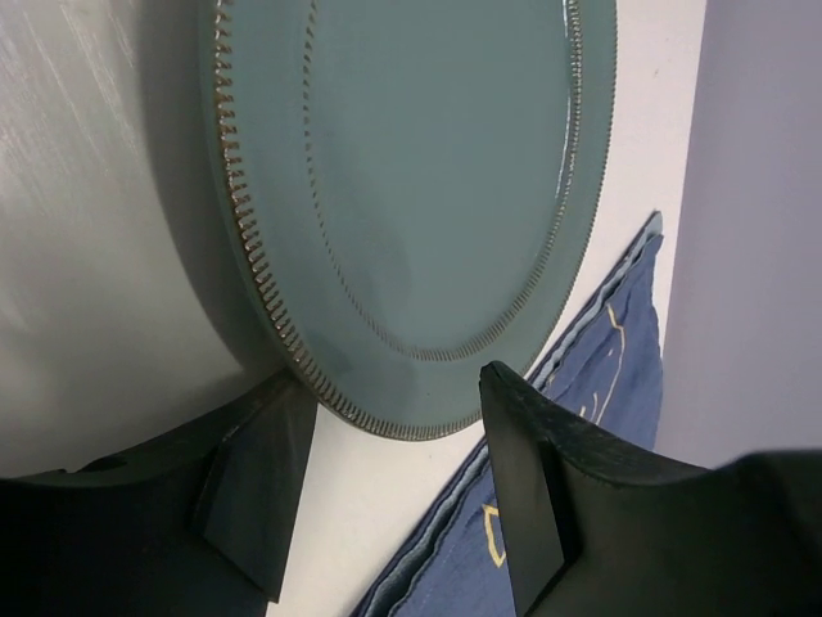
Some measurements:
Measured along the approach axis, the fingertips are short of the cloth located at (600, 372) by 4.5 in.
The approach-axis offset between the TCP and the plate located at (412, 148) is 2.6 in.
The off-center distance of the plate located at (412, 148) from the gripper centerline is 0.2 in to the right.
